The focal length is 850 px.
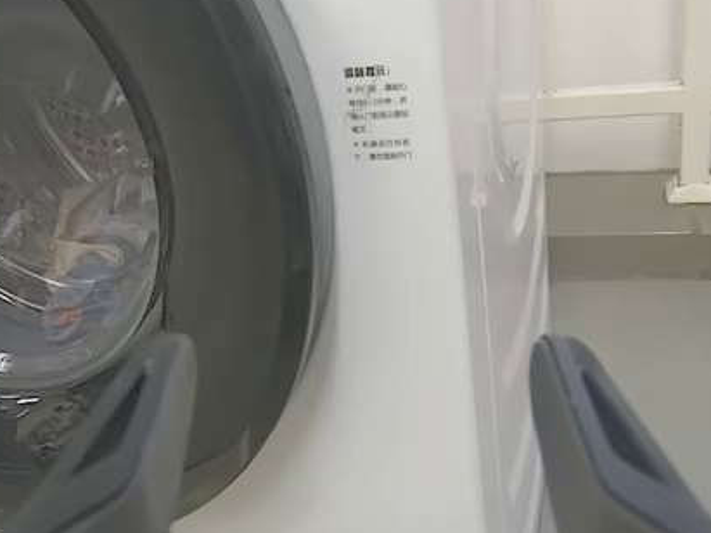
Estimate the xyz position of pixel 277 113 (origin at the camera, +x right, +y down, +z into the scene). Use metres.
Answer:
(-0.033, -0.064, 0.352)

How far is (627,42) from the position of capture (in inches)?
43.35

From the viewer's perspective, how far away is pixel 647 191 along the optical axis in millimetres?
1168

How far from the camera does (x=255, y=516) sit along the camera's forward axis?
0.503 m

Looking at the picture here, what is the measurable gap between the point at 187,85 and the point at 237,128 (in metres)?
0.030

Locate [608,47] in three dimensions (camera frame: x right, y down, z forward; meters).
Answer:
(0.335, -0.289, 1.111)

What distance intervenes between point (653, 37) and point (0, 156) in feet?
2.803

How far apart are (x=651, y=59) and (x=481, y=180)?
784 millimetres

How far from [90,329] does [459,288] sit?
0.253 meters

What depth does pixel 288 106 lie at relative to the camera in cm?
35.5

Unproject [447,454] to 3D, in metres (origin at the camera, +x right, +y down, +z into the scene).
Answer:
(0.048, 0.097, 0.445)

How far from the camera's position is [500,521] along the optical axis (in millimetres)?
496

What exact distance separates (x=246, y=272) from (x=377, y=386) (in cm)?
9.7

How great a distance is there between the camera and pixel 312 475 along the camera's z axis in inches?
18.76

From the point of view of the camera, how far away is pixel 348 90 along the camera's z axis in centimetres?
37.4

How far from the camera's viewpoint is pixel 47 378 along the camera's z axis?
52.2cm

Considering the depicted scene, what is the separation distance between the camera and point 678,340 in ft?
3.347
